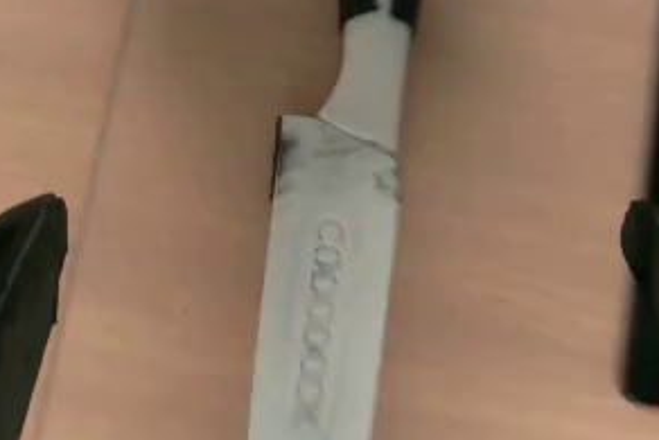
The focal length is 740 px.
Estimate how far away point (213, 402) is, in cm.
28.0
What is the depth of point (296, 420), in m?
0.270
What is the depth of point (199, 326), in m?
0.284
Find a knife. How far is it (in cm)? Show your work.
Pixel: (337, 147)
Opposite edges: (274, 208), (398, 220)
Apparent size = √((398 − 274)² + (220 − 208)²) = 125 px
Actual size ≈ 4.6 cm
Distance = focal length × actual size ÷ apparent size = 740 × 4.6 ÷ 125 = 27.2 cm
